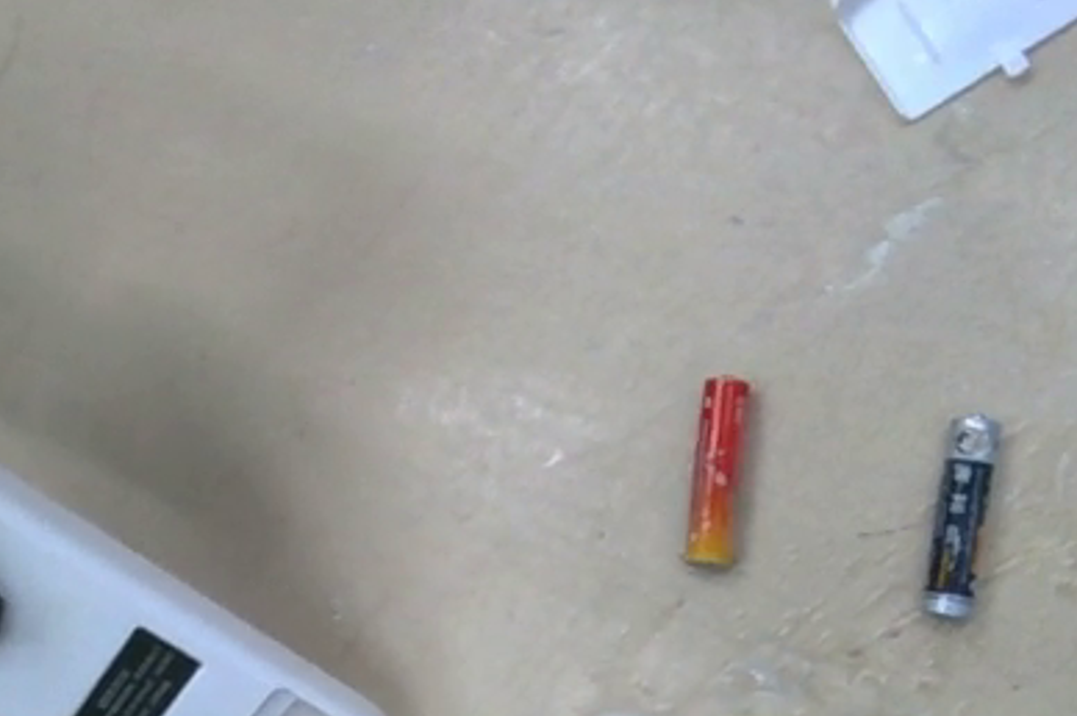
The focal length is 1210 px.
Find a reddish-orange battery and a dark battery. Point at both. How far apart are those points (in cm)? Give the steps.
Reddish-orange battery: at (717, 467), depth ≈ 27.1 cm
Dark battery: at (961, 500), depth ≈ 24.8 cm
Difference across the image ≈ 4.6 cm
Depth difference = 27.1 - 24.8 = 2.3 cm
Distance = √(difference across the image² + depth difference²) = √(4.6² + 2.3²) = 5.1 cm
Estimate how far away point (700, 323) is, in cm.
28.5
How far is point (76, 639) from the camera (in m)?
0.27
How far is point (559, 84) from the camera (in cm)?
30.6
